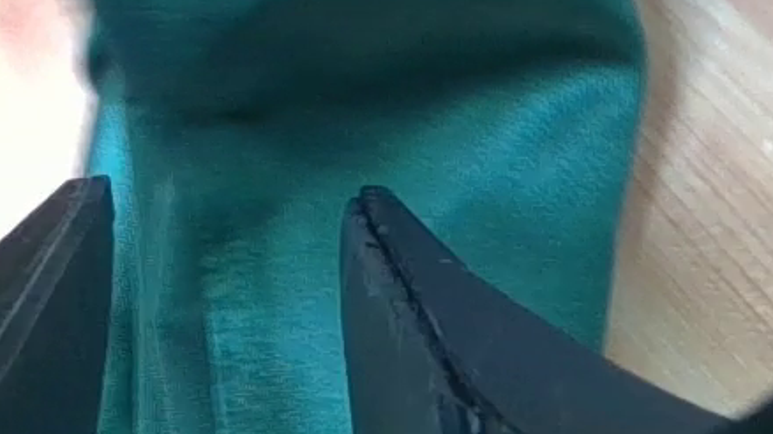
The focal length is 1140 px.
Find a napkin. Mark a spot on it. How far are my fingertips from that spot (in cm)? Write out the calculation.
Where the fingertips would meet: pixel (218, 214), depth ≈ 14.9 cm
Napkin: pixel (435, 34), depth ≈ 18.2 cm
Ahead = object depth − fingertip depth = 18.2 − 14.9 = 3.3 cm
Right of the fingertips ≈ 3.4 cm
Down from the fingertips ≈ -2.5 cm
Total distance = √(ahead² + right² + down²) = √(3.3² + 3.4² + (-2.5)²) = 5.4 cm
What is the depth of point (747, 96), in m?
0.17
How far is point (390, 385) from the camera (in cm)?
10.1
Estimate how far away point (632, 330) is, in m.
0.17
